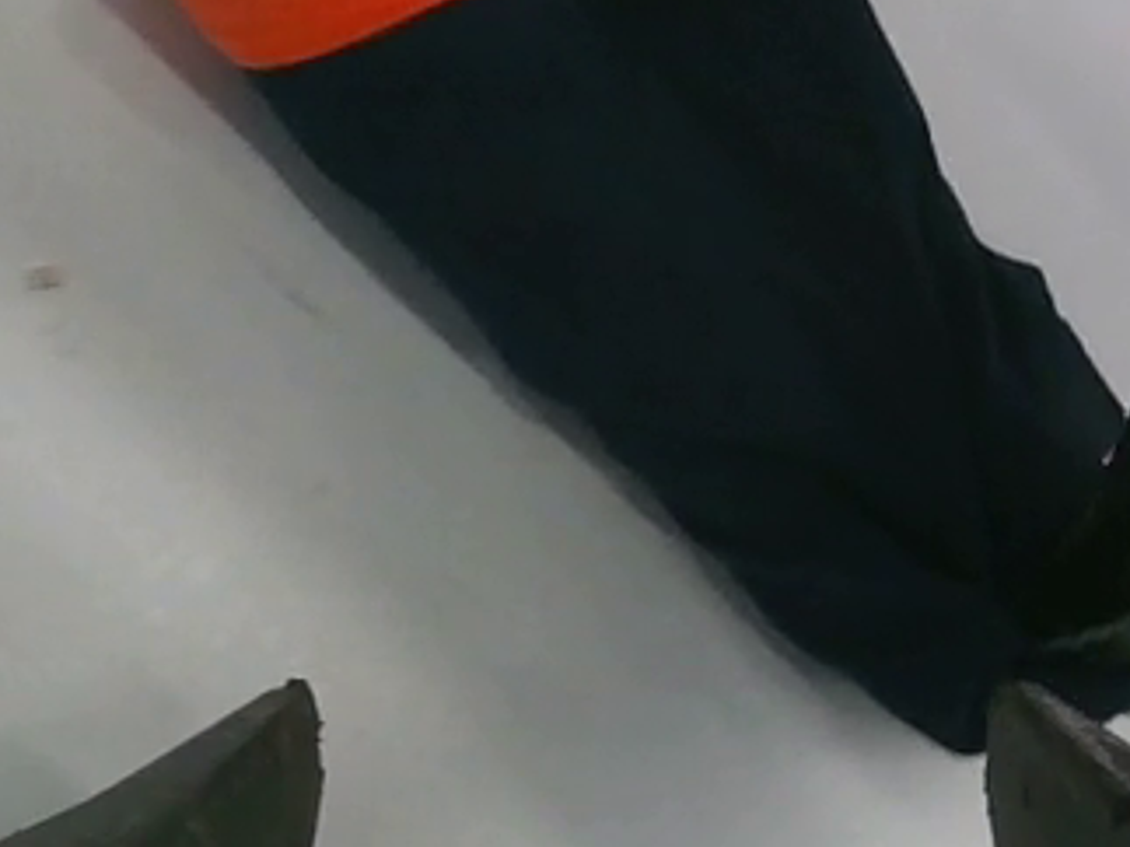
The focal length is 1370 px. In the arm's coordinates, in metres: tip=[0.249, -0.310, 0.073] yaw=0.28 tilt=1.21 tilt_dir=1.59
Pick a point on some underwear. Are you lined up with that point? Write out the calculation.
Underwear: pixel (704, 274)
Spot straight below the gripper: (409, 776)
Offset right in the image ≈ 0.031 m
Offset up in the image ≈ 0.075 m
Image right, in the arm's axes = (cos(yaw), sin(yaw)) = (cos(0.28), sin(0.28)) = (0.961, 0.276)
Image up, in the arm's axes = (-sin(yaw), cos(yaw)) = (-0.276, 0.961)
Move = offset right × image right + offset up × image up = 0.031 × (0.961, 0.276) + 0.075 × (-0.276, 0.961) = (0.009, 0.081) m
New position = tip + move = (0.249, -0.310) + (0.009, 0.081) = (0.258, -0.229) m
Distance to move = √(0.009² + 0.081²) = 0.081 m
Lined up (within 0.02 m)? 0.081 ≥ 0.02, so no
